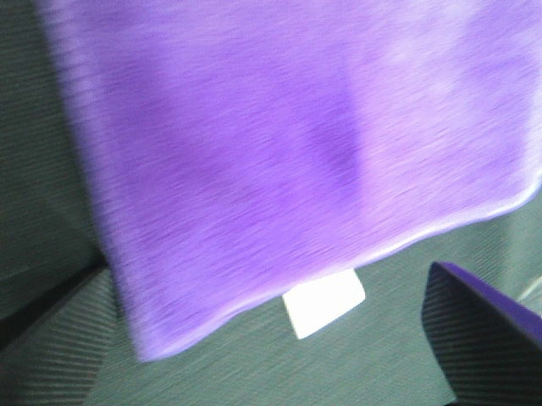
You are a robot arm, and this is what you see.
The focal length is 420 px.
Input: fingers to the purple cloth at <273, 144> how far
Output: The fingertips are 4.5 cm from the purple cloth at <273, 144>.
